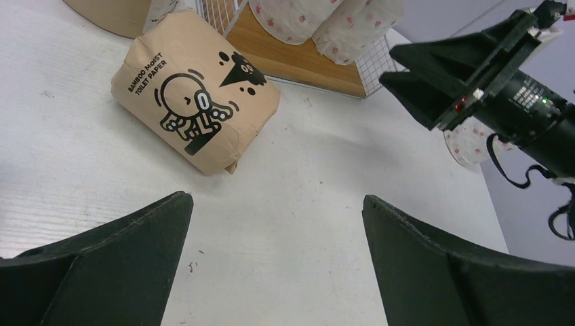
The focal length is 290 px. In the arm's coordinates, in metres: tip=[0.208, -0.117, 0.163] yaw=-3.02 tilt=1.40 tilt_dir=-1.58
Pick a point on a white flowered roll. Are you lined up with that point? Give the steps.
White flowered roll: at (290, 18)
Where the gripper would land if lowered vertically: (179, 249)
Error right in the image ≈ 0.078 m
Error up in the image ≈ 0.309 m
Image right, in the arm's axes = (cos(yaw), sin(yaw)) = (cos(-3.02), sin(-3.02)) = (-0.993, -0.121)
Image up, in the arm's axes = (-sin(yaw), cos(yaw)) = (0.121, -0.993)
Move = error right × image right + error up × image up = 0.078 × (-0.993, -0.121) + 0.309 × (0.121, -0.993) = (-0.040, -0.316) m
Goal = tip + move = (0.208, -0.117) + (-0.040, -0.316) = (0.168, -0.433) m
Distance to move = √((-0.040)² + (-0.316)²) = 0.319 m
Lined up (within 0.02 m)? 0.319 ≥ 0.02, so no
